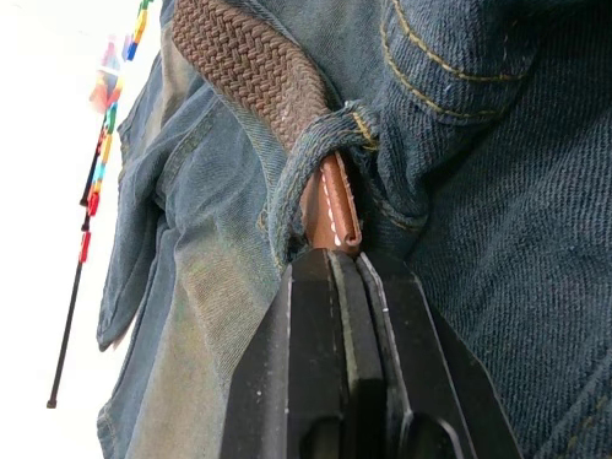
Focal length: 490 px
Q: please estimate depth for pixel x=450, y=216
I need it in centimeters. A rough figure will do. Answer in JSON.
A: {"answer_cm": 10}
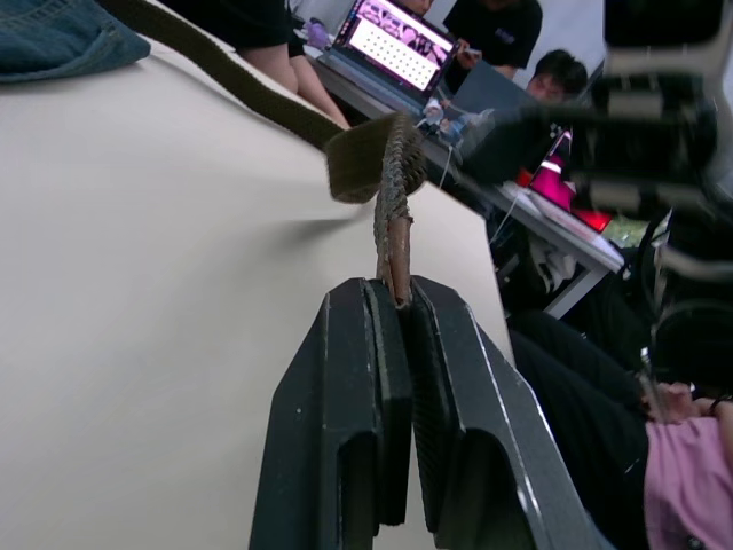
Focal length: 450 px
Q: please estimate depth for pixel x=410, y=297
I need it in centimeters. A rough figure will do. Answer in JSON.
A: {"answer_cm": 8}
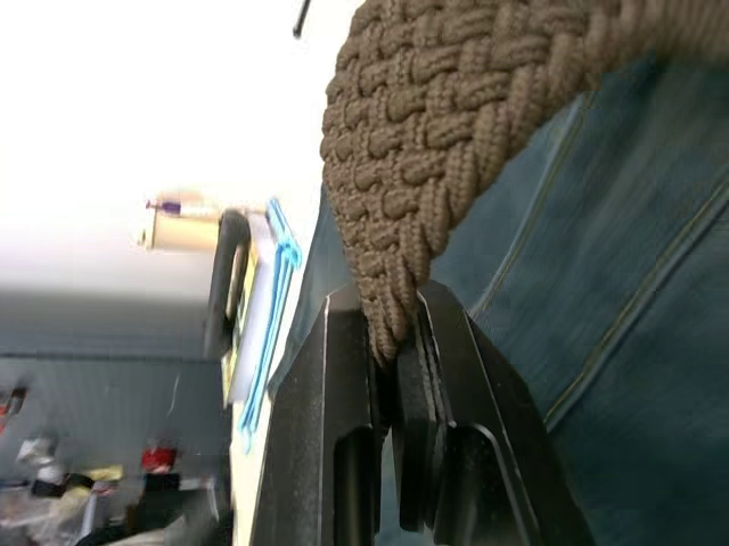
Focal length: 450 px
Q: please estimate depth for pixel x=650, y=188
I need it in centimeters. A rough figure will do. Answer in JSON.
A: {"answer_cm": 12}
